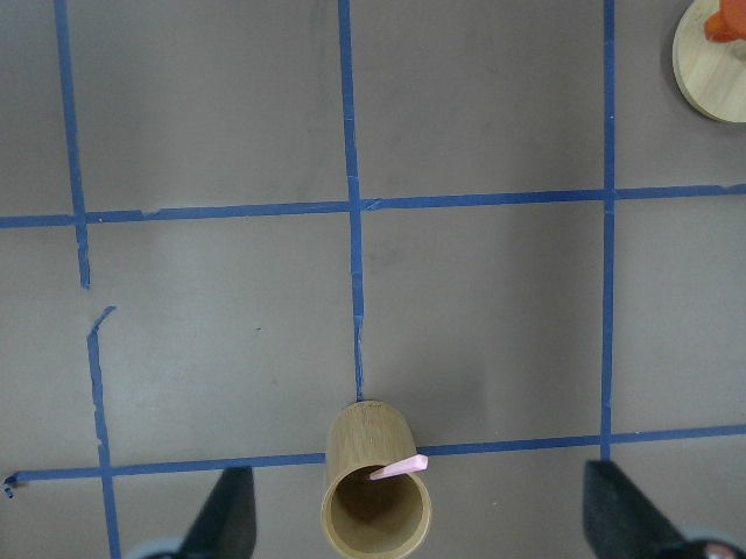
distance left right from fingers to the cylinder (mm)? No need to be exact.

Left by 17 millimetres.

Where along the depth axis is the cylinder, counting from the camera (mm)? No need to be exact.

Approx. 442 millimetres.

